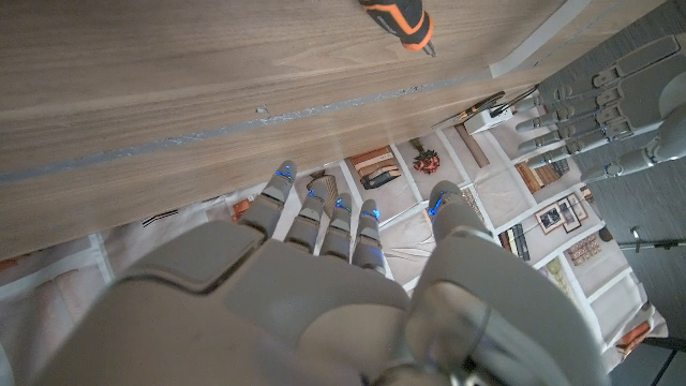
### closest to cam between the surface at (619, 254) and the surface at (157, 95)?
surface at (157, 95)

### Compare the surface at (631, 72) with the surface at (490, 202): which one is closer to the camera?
surface at (631, 72)

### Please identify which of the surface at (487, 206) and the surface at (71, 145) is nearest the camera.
surface at (71, 145)

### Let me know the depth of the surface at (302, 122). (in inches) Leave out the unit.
14.2

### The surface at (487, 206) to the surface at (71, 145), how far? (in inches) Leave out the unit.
33.8

